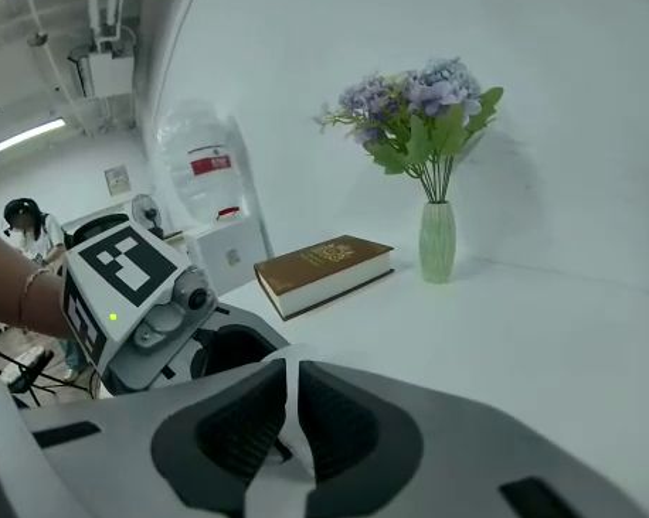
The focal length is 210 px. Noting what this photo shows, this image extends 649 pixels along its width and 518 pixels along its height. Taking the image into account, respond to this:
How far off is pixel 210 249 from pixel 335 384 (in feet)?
2.75

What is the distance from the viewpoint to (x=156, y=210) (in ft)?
11.01

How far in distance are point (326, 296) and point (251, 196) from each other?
2.426 feet

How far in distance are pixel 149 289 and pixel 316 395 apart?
0.399 feet

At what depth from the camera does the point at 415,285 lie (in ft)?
1.16

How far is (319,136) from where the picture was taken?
1.769ft

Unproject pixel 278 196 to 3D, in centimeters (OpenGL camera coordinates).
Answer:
(-17.0, 23.8, -77.4)

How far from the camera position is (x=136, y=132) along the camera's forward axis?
3354 millimetres

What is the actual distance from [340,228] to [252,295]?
1.071 feet

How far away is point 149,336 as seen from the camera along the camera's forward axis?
111 mm

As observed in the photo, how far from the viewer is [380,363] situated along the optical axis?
0.729ft

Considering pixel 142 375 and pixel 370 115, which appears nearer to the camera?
pixel 142 375

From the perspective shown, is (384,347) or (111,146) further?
(111,146)

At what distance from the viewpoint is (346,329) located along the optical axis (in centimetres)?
28.1

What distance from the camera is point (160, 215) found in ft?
11.86

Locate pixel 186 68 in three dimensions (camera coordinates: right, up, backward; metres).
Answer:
(-0.856, 1.264, -0.933)

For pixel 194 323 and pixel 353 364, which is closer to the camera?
pixel 194 323
